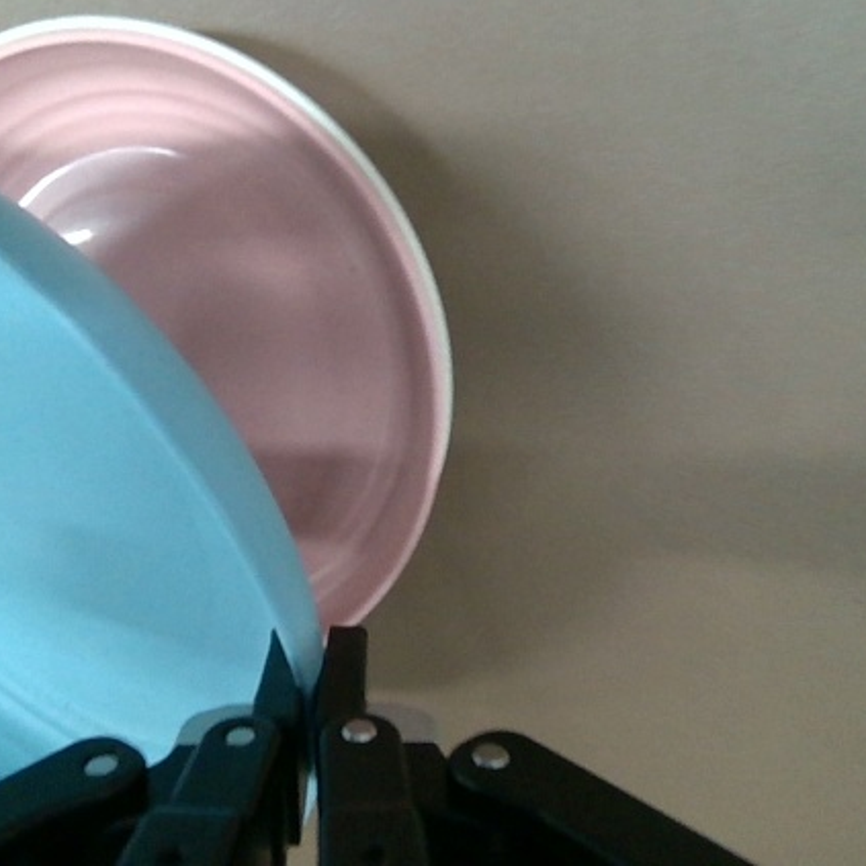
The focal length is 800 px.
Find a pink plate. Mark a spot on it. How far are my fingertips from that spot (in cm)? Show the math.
Where the fingertips would meet: pixel (321, 666), depth ≈ 16.4 cm
Pink plate: pixel (201, 181), depth ≈ 22.1 cm
Ahead = object depth − fingertip depth = 22.1 − 16.4 = 5.7 cm
Right of the fingertips ≈ -3.7 cm
Down from the fingertips ≈ -11.5 cm
Distance = √(ahead² + right² + down²) = √(5.7² + (-3.7)² + (-11.5)²) = 13.4 cm
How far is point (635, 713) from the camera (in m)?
0.261
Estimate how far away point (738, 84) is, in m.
0.192
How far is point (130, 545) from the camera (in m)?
0.177
